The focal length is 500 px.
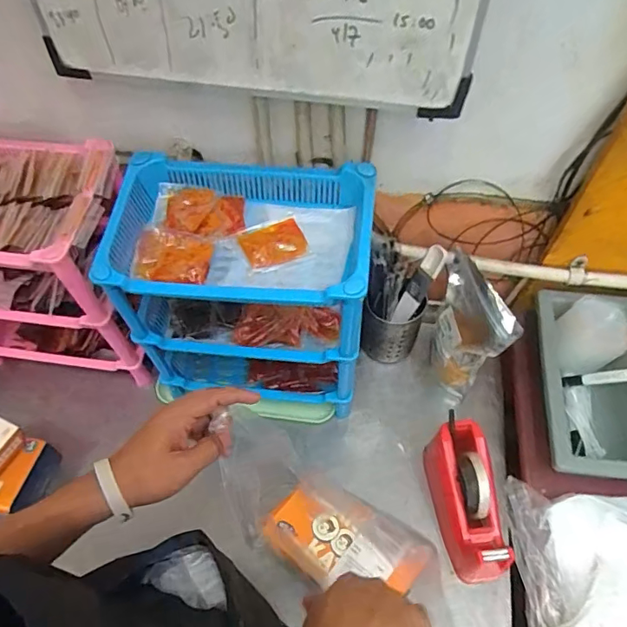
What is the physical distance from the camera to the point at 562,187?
0.705 meters

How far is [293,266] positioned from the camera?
61.8cm

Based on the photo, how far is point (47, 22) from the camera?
1.993 ft

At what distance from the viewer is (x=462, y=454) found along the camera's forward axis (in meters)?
0.682

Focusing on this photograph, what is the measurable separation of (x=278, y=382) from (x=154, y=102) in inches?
16.72

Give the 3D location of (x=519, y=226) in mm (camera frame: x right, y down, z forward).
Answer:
(297, -120, 766)

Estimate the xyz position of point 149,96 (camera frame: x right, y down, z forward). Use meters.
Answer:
(-0.202, -0.259, 0.641)

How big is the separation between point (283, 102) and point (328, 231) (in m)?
0.159

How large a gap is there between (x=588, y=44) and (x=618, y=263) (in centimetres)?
30.8

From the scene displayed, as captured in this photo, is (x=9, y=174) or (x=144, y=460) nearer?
(x=144, y=460)

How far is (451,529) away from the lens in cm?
66.3

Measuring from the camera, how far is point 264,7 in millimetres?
538

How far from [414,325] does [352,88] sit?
1.148 ft

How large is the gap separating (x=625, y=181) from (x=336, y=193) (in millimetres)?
351

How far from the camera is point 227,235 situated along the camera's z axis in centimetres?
63.9

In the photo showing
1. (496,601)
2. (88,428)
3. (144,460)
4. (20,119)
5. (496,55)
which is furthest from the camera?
(88,428)

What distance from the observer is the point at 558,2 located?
551 millimetres

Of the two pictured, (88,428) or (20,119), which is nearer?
(20,119)

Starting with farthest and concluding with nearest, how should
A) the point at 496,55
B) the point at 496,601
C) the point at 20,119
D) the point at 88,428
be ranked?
1. the point at 88,428
2. the point at 20,119
3. the point at 496,601
4. the point at 496,55

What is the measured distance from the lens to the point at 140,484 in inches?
16.00

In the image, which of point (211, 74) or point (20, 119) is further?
point (20, 119)

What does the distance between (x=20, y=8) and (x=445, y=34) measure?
0.468m

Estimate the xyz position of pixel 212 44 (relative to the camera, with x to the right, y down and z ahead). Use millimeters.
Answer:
(-113, -289, 584)
